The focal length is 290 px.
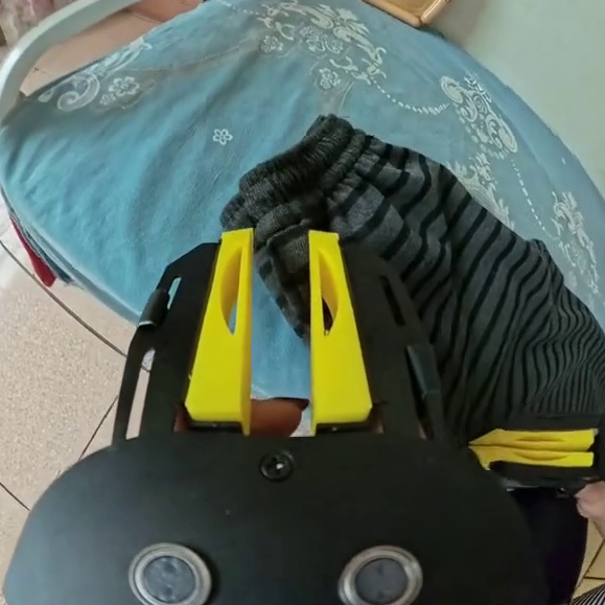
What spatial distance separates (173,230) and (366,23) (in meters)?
0.768

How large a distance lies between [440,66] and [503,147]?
292 millimetres

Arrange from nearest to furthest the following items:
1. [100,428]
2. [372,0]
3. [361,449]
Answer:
[361,449] < [372,0] < [100,428]

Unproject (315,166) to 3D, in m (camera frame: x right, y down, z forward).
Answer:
(0.015, -0.142, 0.288)

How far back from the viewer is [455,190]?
35.5 cm

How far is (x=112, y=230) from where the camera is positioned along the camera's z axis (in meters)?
0.288

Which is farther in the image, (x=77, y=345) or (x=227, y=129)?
(x=77, y=345)

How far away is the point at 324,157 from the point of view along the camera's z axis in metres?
0.297

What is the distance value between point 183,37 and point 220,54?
0.088m

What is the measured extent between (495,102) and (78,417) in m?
1.682

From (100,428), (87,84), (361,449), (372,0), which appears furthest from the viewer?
(100,428)

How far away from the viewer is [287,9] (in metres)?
0.452

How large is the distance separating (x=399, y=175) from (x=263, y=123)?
0.214 metres

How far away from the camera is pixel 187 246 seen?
0.310m

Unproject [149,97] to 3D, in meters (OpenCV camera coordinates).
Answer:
(-0.221, -0.289, 0.317)

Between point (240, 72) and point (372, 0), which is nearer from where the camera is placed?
point (240, 72)

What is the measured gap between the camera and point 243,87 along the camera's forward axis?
37.4 centimetres

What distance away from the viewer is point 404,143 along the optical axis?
1.526ft

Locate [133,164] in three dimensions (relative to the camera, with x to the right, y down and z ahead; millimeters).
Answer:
(-212, -166, 299)

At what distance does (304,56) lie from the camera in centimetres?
43.6

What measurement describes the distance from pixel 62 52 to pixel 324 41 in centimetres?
147.5

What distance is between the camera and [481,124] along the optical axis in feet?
1.915
